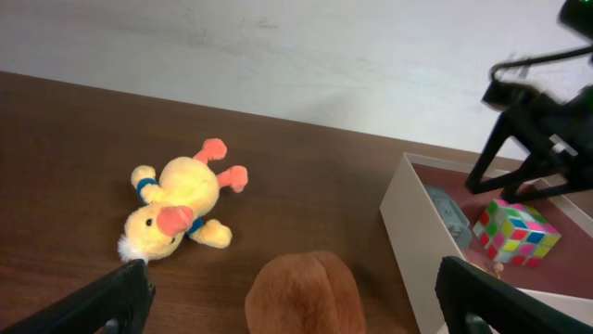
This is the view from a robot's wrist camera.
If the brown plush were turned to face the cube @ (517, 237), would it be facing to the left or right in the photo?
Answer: Right
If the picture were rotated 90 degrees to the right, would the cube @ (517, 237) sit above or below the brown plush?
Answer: Below
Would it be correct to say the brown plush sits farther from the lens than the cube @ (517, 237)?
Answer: No
